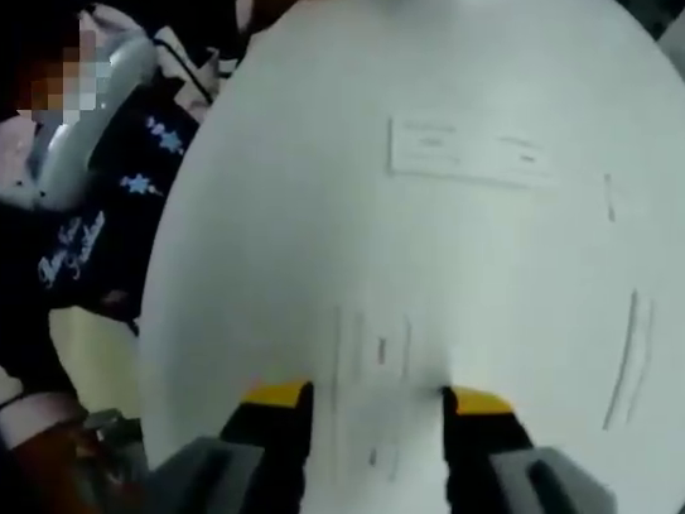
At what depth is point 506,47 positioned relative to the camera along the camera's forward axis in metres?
0.151

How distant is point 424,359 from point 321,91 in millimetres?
183

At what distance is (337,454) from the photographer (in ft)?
0.396

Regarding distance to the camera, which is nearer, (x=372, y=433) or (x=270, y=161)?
(x=372, y=433)

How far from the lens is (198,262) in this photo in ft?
0.500

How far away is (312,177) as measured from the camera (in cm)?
14.9

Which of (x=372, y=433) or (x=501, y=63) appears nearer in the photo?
(x=372, y=433)

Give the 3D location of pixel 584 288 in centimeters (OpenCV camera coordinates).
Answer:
(15.1, 2.0, 11.4)

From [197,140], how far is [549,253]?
0.852ft

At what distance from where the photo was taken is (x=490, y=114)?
14.1cm

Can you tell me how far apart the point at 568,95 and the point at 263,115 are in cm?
25.9

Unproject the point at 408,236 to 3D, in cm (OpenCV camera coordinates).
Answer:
(3.4, -1.1, 13.6)

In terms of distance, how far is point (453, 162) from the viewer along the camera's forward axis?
0.139 metres

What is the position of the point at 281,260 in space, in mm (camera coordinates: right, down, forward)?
(-33, 2, 143)

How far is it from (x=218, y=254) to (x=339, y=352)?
92 mm

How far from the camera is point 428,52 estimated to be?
15.7 cm

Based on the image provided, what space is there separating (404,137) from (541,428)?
0.206 m

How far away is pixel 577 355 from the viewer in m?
0.108

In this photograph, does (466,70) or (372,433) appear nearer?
(372,433)

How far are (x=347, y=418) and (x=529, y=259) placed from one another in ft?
0.444

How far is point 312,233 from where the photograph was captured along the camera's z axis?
0.471ft
